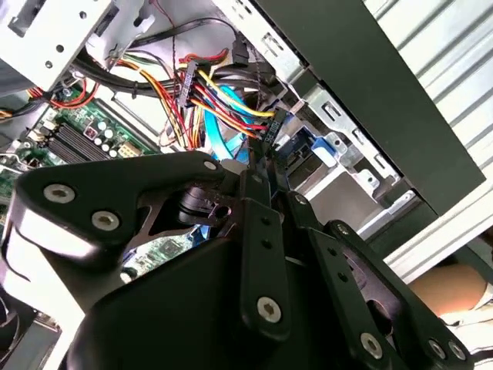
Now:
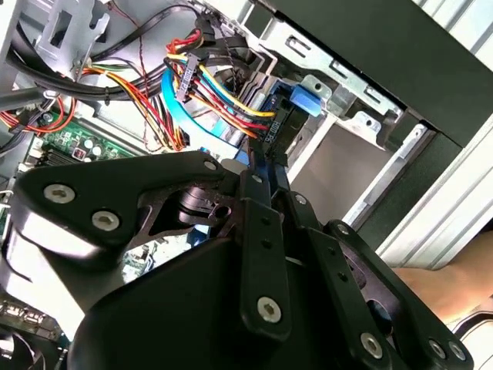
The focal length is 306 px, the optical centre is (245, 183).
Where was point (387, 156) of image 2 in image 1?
[379, 209]
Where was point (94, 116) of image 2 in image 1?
[112, 99]
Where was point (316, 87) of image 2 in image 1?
[336, 143]
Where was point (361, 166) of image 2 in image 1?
[352, 207]
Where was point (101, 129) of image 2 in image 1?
[116, 113]
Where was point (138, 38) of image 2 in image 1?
[171, 37]
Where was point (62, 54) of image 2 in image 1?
[100, 43]
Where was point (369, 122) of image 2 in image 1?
[370, 179]
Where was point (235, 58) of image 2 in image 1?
[262, 84]
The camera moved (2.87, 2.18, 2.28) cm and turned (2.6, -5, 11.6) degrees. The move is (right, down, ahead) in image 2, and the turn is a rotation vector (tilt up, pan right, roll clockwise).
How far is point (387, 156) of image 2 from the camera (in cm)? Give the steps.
Match in image 1: (379, 209)
Lens distortion: small
Without the rotation = (379, 209) rotated by (-2.6, 5, -11.6) degrees = (417, 193)
Disparity in y = 193 - 156 = 37 px
Pixels from centre = 193 - 183 = 10 px
Depth = (focal length × move down - pixels from centre × move ahead) / disparity = (306 × 2.18 - 10 × 2.28) / 37 = (667.08 - 22.8) / 37 = 644.28 / 37 = 17.4 cm
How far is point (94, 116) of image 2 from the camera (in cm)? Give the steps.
Match in image 1: (112, 99)
Lens distortion: small
Without the rotation = (112, 99) rotated by (-2.6, 5, -11.6) degrees = (132, 141)
Disparity in x = 132 - 94 = 38 px
Pixels from centre = 132 - 245 = -113 px
Depth = (focal length × move right - pixels from centre × move ahead) / disparity = (306 × 2.87 - (-113) × 2.28) / 38 = (878.22 - (-257.64)) / 38 = 1135.86 / 38 = 29.9 cm
